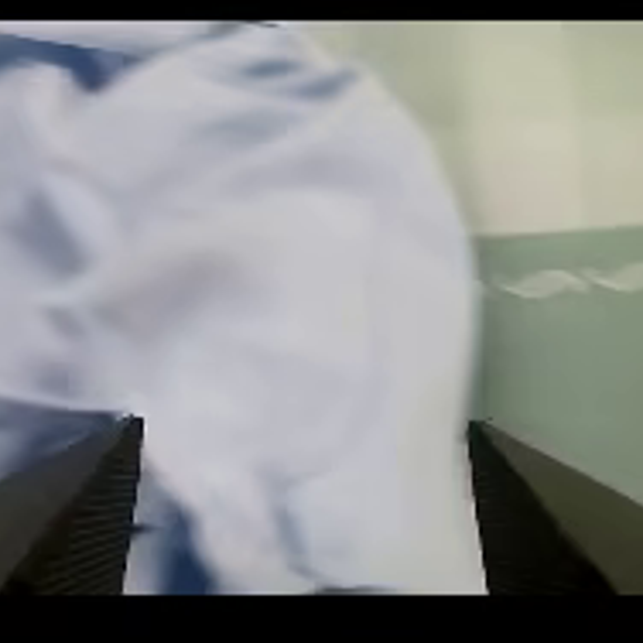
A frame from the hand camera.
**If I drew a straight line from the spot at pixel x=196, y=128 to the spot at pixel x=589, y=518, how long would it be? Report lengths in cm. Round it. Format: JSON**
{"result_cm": 22}

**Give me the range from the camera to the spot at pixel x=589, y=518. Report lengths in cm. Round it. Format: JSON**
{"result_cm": 9}

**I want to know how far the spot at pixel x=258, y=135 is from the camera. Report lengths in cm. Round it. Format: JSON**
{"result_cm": 28}

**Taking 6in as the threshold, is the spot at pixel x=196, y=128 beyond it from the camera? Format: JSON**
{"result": true}

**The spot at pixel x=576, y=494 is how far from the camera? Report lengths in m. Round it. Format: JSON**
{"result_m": 0.10}

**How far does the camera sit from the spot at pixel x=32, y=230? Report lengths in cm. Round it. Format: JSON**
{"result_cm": 28}

